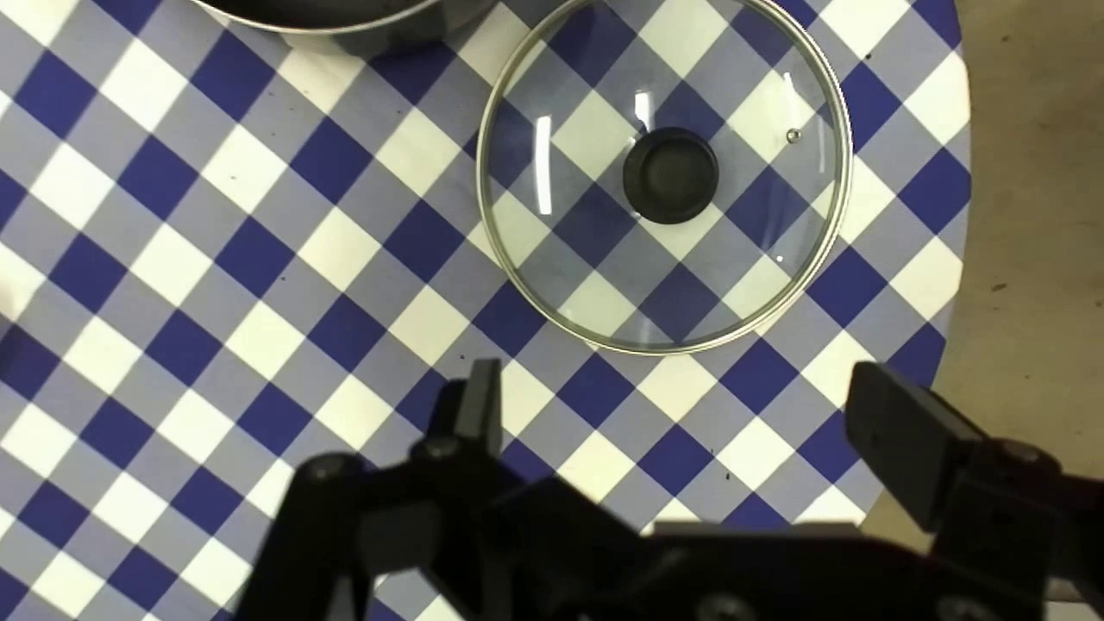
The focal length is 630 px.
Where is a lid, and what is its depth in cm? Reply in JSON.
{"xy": [665, 153], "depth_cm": 37.5}
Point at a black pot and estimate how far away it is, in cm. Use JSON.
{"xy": [377, 27], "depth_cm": 31.1}
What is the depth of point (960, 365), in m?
1.247
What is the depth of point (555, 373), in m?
0.455
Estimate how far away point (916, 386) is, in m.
0.142
